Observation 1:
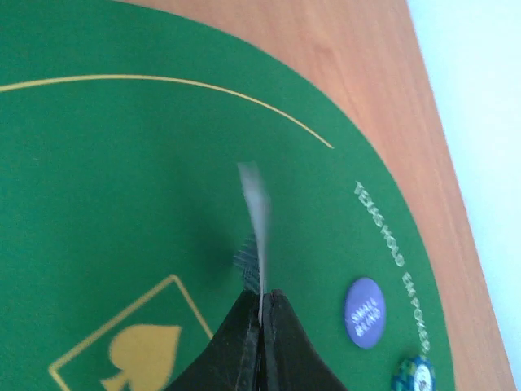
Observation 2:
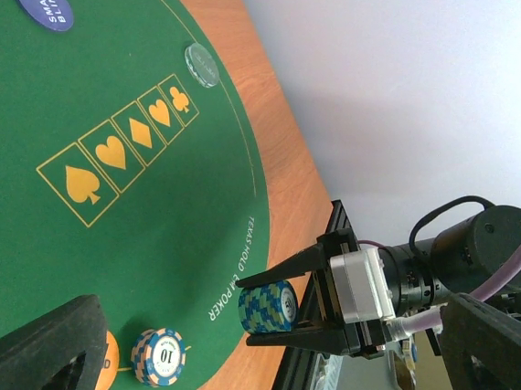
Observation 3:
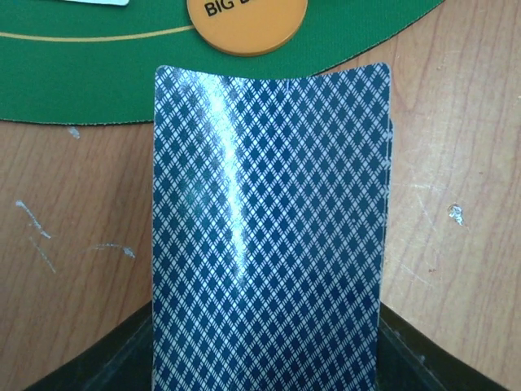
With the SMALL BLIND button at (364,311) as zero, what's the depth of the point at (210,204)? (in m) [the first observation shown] Around -0.060 meters, I think.
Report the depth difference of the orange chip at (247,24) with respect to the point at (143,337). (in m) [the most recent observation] 0.056 meters farther.
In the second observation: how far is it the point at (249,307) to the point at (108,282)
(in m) Close to 0.109 meters.
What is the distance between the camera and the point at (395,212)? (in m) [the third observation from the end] Depth: 0.276 meters.
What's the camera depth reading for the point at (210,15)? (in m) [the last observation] The depth is 0.126 meters.
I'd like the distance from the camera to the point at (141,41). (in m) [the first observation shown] Roughly 0.151 meters.
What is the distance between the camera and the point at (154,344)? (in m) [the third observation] I'd estimate 0.073 meters.
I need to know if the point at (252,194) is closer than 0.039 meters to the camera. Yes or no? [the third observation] no
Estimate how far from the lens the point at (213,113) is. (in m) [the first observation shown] Close to 0.171 meters.
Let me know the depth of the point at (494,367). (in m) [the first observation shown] Depth: 0.373 meters.
